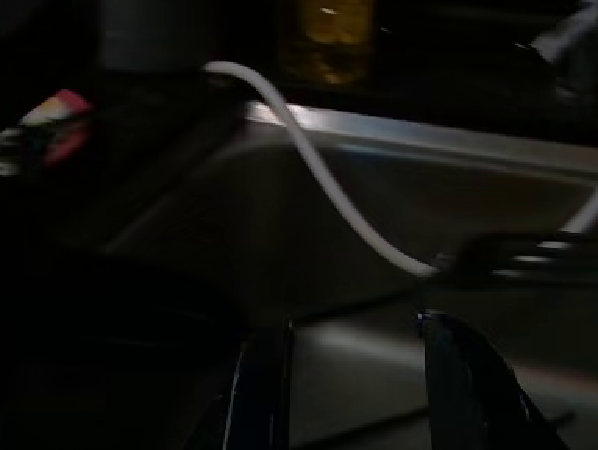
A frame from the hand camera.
From the viewpoint of this photo, the spot at pixel (x=350, y=38) is 50.5 centimeters away.
The distance from the camera to the spot at pixel (x=587, y=421) is 49.2 centimeters.
The z-distance from the camera to the spot at pixel (x=523, y=88) is 50.1 centimeters.
Along the camera's viewing axis, the spot at pixel (x=587, y=113) is 46.3 centimeters out.
Seen from the camera, the spot at pixel (x=288, y=42) lies at a depth of 52.6 centimeters.
Judging by eye, the spot at pixel (x=595, y=227) is 45.0 centimeters from the camera.
The camera is separated from the spot at pixel (x=325, y=202) by 49.2 centimeters.
